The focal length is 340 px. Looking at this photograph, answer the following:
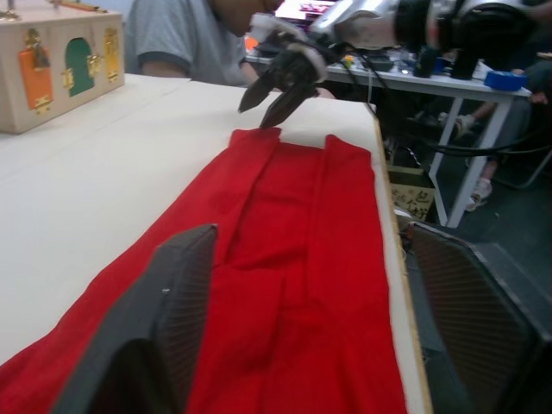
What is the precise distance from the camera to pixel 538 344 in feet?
0.183

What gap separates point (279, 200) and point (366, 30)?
0.249m

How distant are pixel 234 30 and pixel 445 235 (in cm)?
97.0

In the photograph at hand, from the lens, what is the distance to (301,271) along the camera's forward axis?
24.6 centimetres

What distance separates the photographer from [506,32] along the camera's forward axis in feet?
1.108

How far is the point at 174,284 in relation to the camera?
0.066 metres

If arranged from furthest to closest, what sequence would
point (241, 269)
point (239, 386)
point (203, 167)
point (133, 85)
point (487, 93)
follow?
point (487, 93)
point (133, 85)
point (203, 167)
point (241, 269)
point (239, 386)

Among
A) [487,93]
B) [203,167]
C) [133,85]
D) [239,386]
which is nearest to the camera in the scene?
[239,386]

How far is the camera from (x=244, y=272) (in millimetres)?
236

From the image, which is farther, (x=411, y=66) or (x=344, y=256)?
(x=411, y=66)

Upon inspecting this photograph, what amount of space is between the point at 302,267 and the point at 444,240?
0.570ft

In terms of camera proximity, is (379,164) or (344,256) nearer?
(344,256)

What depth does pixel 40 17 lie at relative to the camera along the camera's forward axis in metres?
0.421

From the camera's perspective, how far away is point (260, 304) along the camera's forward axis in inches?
8.34

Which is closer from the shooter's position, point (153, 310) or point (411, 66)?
point (153, 310)

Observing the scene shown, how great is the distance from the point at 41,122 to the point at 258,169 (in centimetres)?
32.5

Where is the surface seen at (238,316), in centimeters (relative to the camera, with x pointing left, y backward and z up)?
(2.2, -20.1, -6.6)

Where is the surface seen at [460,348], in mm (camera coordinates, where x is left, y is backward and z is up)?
(-42, -76, -32)

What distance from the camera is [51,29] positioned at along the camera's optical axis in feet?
1.415

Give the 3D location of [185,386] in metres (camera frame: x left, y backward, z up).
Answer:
(0.018, -0.068, -0.036)

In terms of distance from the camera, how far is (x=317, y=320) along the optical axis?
208 mm

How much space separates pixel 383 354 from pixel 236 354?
83 millimetres

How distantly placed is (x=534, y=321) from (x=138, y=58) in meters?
0.939
